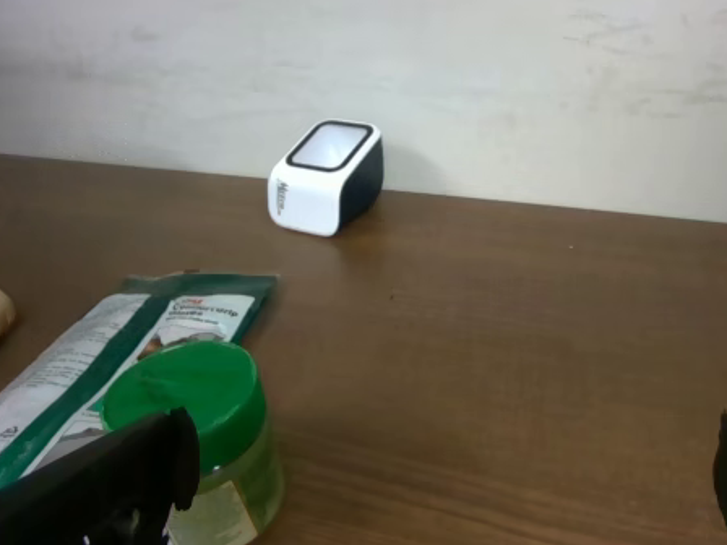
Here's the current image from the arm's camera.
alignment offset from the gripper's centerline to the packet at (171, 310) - 208 mm left / 134 mm down
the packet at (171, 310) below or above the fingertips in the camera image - above
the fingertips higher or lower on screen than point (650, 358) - lower
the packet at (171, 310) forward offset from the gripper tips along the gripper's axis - 271 mm
